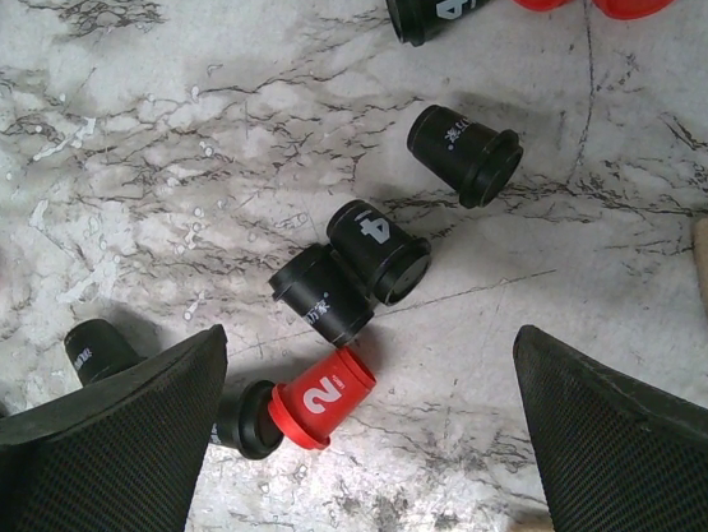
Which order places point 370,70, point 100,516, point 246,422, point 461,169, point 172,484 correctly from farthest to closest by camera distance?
1. point 370,70
2. point 246,422
3. point 461,169
4. point 172,484
5. point 100,516

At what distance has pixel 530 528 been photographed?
21.1 centimetres

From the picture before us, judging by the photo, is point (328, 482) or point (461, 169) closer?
point (461, 169)

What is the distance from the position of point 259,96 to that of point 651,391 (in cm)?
22.8

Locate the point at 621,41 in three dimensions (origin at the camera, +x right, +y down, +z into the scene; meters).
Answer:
(0.117, -0.098, 0.215)

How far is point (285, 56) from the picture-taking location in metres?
0.259

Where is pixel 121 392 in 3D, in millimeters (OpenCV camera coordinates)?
(-43, 24, 94)

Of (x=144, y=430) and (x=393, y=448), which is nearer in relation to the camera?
(x=144, y=430)

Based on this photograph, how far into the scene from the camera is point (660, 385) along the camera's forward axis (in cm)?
20.7

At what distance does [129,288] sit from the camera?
0.921 ft

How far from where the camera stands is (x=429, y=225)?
236 millimetres

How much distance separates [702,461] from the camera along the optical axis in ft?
0.203

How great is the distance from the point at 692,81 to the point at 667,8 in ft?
0.109

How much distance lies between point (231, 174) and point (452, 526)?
8.11 inches

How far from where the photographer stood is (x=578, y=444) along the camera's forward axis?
0.100 metres

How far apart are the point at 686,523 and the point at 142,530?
0.304 feet

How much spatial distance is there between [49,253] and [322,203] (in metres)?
0.169

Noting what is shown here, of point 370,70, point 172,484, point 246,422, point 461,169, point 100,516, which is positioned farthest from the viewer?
point 370,70

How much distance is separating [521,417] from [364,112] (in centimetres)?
16.2

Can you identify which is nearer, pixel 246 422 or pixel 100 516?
pixel 100 516

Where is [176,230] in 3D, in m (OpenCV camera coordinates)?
(-0.095, -0.019, 0.274)

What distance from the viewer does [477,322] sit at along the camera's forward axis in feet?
0.751

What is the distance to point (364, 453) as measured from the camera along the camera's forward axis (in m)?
0.242
